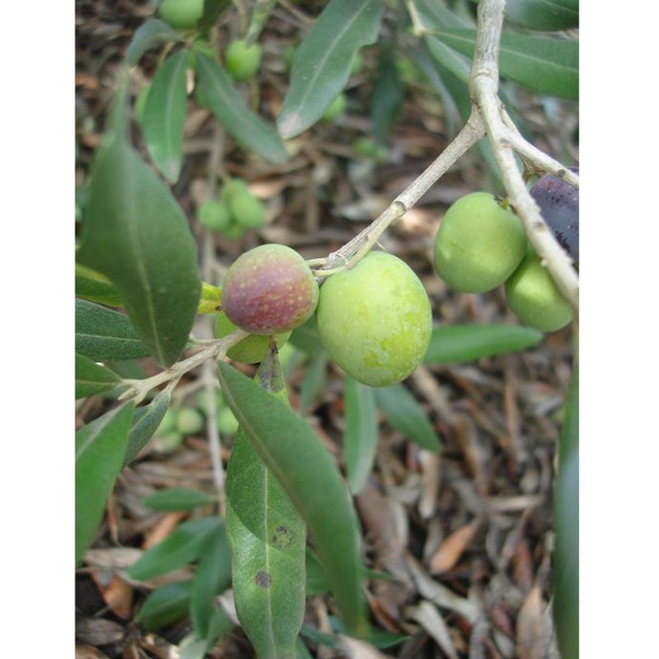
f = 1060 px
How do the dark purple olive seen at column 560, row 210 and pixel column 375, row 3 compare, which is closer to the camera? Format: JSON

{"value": "dark purple olive seen at column 560, row 210"}

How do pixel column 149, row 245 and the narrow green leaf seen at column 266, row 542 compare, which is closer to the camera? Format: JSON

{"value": "pixel column 149, row 245"}

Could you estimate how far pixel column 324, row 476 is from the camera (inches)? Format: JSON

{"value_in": 6.1}

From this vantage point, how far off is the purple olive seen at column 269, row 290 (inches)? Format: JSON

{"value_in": 6.7}

